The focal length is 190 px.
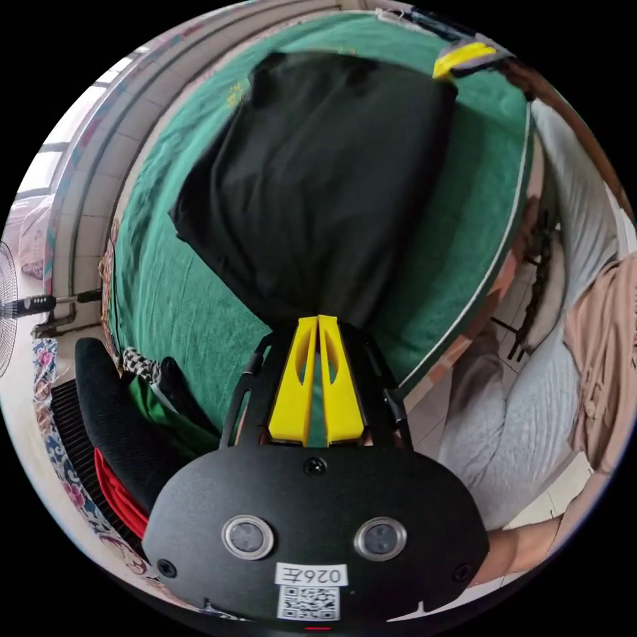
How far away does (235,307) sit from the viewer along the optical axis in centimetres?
27.2

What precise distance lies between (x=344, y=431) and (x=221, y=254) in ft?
0.932

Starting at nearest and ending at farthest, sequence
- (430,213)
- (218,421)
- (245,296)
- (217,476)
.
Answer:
(217,476) → (430,213) → (245,296) → (218,421)

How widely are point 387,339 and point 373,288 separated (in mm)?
64

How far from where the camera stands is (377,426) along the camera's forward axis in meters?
0.063

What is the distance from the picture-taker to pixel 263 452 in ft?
0.159

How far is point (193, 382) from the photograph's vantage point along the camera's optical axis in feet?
1.165

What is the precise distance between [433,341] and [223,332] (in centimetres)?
31.1

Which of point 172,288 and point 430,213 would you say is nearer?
point 430,213

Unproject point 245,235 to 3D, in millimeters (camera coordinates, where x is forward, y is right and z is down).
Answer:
(228, -105, -122)

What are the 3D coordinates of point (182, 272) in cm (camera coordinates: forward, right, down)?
(30.0, -27.4, -10.4)

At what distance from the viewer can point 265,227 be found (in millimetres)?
213

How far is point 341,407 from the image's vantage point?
7.2 cm

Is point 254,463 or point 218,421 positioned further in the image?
point 218,421

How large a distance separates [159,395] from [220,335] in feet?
0.623

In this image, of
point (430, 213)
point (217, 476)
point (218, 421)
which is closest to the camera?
point (217, 476)

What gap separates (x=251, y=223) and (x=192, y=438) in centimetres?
36.0

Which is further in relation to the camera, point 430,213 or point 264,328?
point 264,328

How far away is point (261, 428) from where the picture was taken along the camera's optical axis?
0.061 meters

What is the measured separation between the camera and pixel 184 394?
0.359 metres

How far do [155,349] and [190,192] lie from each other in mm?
418

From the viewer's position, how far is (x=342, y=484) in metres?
0.042

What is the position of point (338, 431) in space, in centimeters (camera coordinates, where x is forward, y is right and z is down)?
(6.3, 0.6, 4.0)
